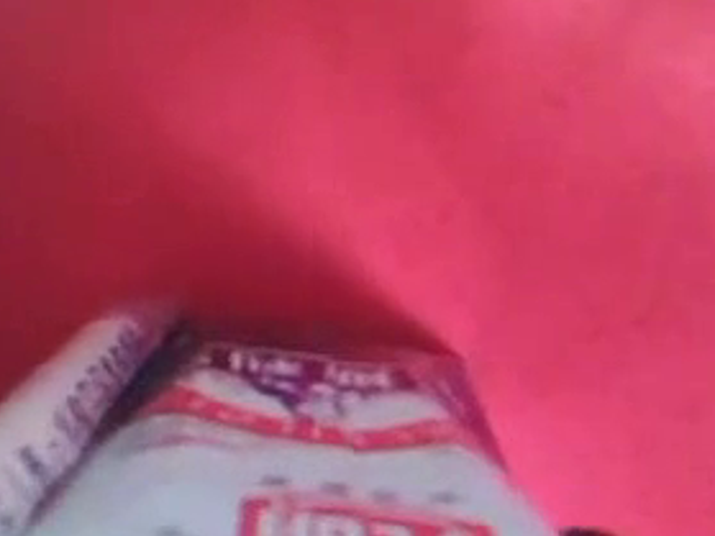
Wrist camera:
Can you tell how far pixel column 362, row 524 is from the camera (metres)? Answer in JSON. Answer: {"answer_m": 0.083}
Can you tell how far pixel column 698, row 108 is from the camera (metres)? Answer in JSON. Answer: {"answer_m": 0.150}
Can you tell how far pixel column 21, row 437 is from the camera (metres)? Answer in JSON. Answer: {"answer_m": 0.088}
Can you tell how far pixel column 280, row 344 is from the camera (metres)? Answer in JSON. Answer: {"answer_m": 0.153}
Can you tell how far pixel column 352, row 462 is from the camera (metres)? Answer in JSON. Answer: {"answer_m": 0.095}
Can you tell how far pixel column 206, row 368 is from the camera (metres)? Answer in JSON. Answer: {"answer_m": 0.116}
